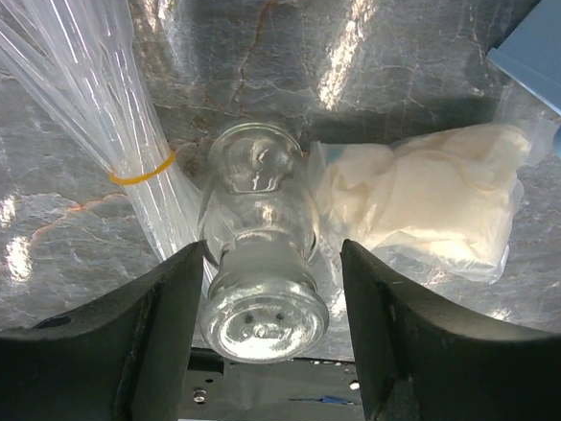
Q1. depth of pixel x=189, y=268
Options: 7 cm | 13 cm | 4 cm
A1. 13 cm

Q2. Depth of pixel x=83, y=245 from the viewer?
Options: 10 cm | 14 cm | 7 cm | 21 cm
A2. 21 cm

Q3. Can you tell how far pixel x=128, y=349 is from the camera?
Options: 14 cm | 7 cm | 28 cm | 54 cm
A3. 7 cm

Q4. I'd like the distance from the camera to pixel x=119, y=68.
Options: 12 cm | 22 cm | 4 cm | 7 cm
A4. 12 cm

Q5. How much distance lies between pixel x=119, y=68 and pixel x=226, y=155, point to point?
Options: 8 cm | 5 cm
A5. 5 cm

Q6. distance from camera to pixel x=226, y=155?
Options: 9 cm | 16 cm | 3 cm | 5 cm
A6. 16 cm

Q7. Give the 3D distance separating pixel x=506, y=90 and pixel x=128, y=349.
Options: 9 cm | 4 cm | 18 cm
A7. 18 cm

